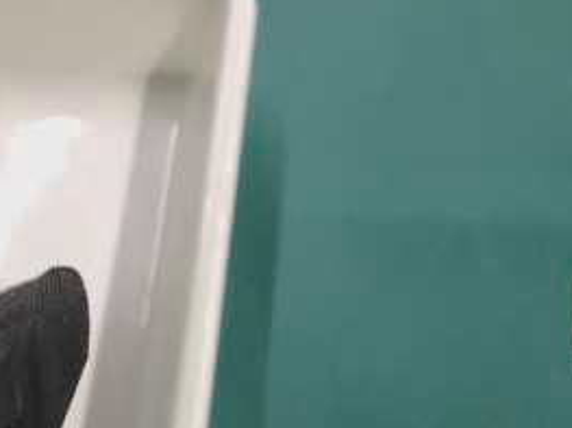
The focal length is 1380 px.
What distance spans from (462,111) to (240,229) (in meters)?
0.099

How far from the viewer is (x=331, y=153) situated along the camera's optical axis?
1.627 ft

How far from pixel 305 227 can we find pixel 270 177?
1.03 inches

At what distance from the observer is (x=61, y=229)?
1.545ft

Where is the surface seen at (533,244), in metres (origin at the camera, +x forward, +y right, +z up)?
(0.468, 0.084, -0.010)

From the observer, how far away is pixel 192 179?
18.13 inches

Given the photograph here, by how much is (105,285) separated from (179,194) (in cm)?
4.2

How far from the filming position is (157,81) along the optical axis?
1.705 ft

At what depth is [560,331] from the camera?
0.444 m

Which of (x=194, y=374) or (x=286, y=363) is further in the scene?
(x=286, y=363)

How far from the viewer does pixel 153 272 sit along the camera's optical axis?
1.502ft

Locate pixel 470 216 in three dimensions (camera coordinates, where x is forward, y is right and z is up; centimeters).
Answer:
(47.7, 6.4, -0.1)

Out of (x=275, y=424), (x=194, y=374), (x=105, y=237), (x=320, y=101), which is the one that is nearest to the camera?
(x=194, y=374)

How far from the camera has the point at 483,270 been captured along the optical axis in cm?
46.1

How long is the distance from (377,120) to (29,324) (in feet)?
1.217

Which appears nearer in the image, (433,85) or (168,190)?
(168,190)

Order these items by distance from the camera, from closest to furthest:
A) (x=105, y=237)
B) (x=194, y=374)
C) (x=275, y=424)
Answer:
(x=194, y=374)
(x=275, y=424)
(x=105, y=237)

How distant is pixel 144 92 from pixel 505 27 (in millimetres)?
143

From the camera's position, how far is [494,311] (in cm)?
44.9

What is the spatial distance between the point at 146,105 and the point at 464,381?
0.163 m

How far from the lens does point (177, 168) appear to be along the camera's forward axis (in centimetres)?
48.7

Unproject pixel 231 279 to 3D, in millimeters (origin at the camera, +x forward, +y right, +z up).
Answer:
(457, -18, -22)

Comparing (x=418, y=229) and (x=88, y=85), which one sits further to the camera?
(x=88, y=85)
